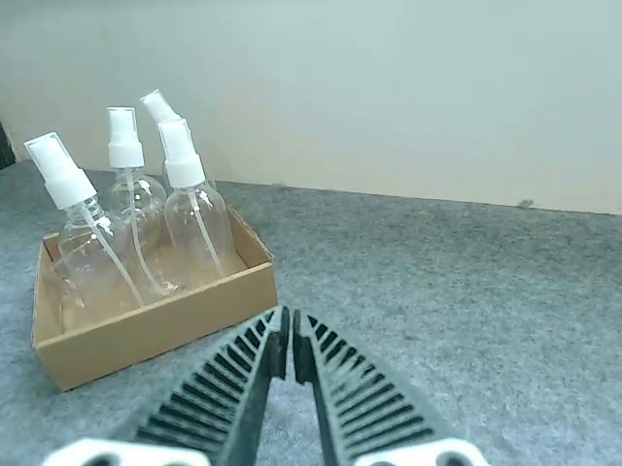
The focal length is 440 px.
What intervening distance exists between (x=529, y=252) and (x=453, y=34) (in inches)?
7.80

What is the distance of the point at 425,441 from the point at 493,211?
1.259 feet

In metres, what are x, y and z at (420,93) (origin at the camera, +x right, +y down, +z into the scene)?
(0.093, -0.133, 0.416)

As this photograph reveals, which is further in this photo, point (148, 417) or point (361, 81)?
point (361, 81)

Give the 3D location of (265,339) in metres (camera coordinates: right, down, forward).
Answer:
(-0.014, 0.027, 0.111)

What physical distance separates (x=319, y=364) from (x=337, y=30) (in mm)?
385

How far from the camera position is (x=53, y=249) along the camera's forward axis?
373mm

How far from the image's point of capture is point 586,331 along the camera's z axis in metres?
0.286

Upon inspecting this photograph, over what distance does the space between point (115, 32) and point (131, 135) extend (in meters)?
0.274

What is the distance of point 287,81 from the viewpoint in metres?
0.458

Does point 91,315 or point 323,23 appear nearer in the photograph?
point 91,315

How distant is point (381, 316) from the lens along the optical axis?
31.5cm

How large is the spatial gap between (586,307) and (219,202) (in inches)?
10.43

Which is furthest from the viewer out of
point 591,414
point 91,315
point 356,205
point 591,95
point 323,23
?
point 356,205

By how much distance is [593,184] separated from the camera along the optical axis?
0.402m

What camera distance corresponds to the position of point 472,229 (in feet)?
1.325

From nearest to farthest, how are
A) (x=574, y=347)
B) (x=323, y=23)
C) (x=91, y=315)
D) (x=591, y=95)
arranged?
(x=574, y=347)
(x=91, y=315)
(x=591, y=95)
(x=323, y=23)

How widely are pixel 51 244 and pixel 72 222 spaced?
11.9 centimetres

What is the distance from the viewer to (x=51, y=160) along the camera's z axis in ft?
0.823

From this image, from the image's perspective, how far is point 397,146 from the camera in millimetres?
449

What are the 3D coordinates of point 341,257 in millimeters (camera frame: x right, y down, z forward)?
(17, 21, 382)

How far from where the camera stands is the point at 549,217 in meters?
0.408
